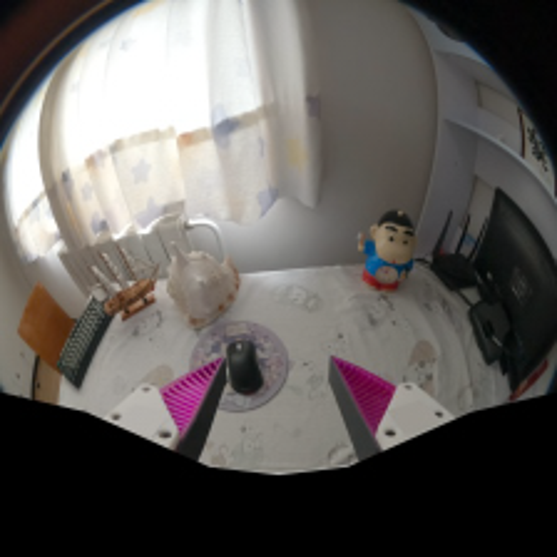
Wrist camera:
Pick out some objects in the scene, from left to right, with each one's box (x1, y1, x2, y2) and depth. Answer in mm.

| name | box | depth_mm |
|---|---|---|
| wooden model ship | [92, 244, 159, 321] | 491 |
| large conch shell | [167, 244, 239, 328] | 464 |
| round purple mouse pad | [189, 321, 288, 413] | 482 |
| black computer mouse | [226, 341, 264, 395] | 395 |
| cartoon boy figurine | [358, 211, 415, 291] | 458 |

